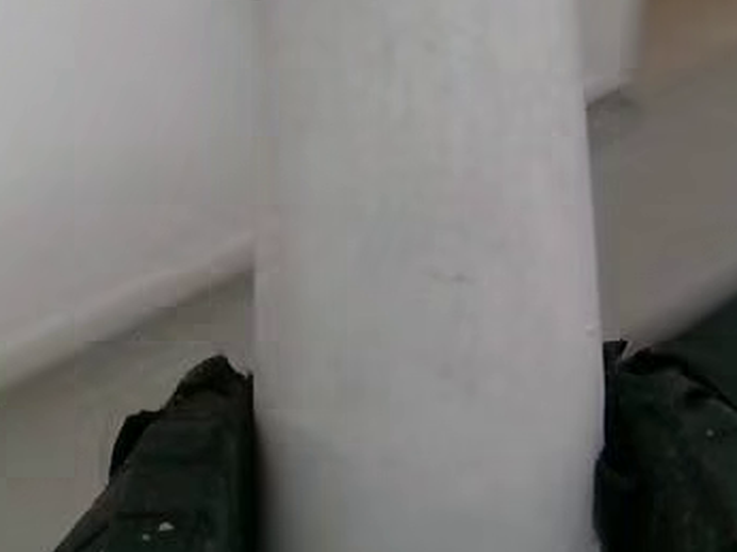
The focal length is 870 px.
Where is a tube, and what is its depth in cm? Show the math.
Pixel: (420, 329)
Endpoints: (256, 306), (597, 306)
Size in pixels = 597 - 256 = 341 px
Actual size ≈ 3.2 cm
Depth = focal length * actual size / size in pixels = 870 * 3.2 / 341 = 8.2 cm
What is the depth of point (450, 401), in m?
0.07
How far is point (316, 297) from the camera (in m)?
0.08
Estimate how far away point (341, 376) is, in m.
0.08
